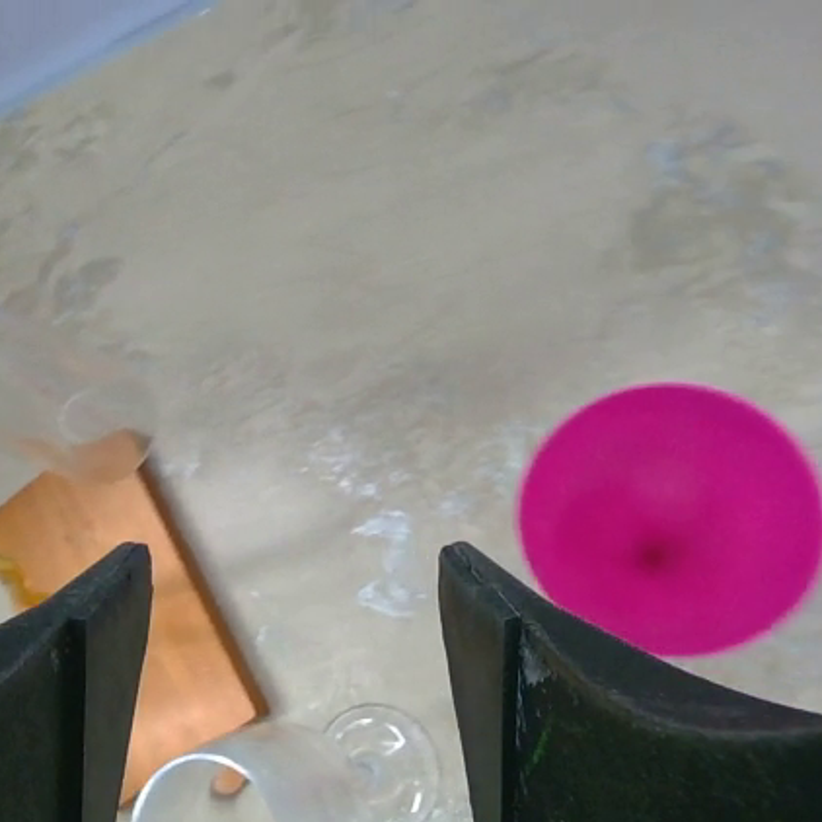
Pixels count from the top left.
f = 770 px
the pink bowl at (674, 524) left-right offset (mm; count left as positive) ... -133
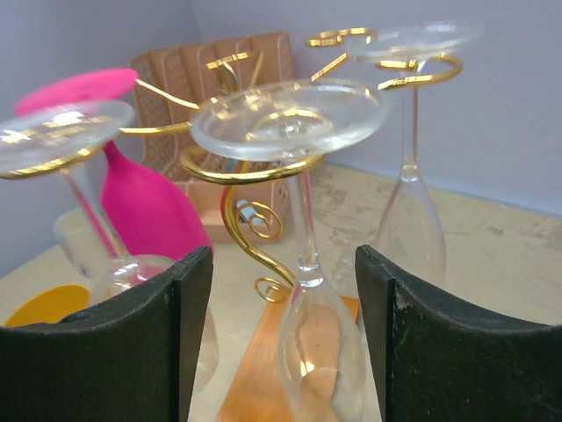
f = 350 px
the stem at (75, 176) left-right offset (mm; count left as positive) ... 90
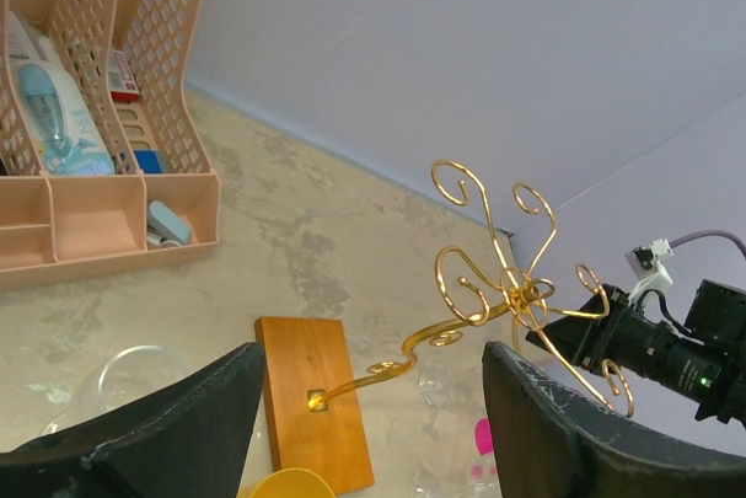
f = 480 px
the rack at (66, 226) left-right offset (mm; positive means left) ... 313
